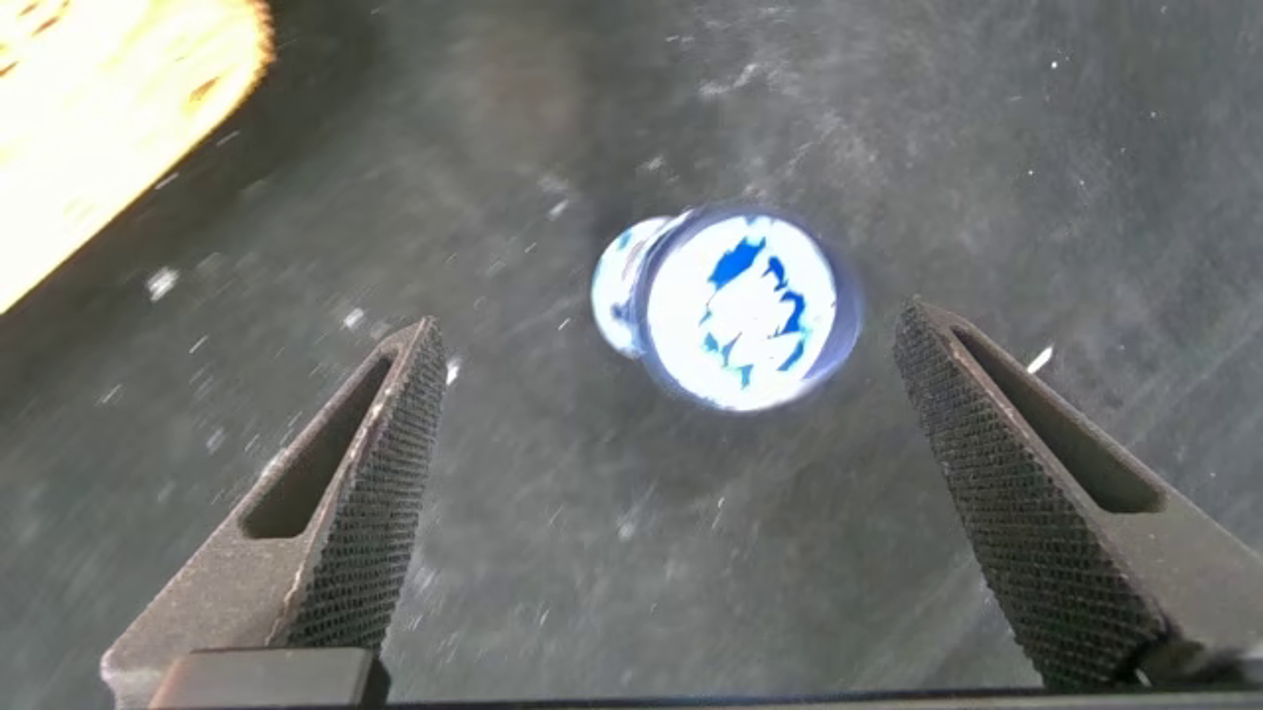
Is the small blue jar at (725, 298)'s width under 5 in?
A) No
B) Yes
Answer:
B) Yes
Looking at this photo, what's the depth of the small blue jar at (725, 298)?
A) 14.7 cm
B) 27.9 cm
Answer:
A) 14.7 cm
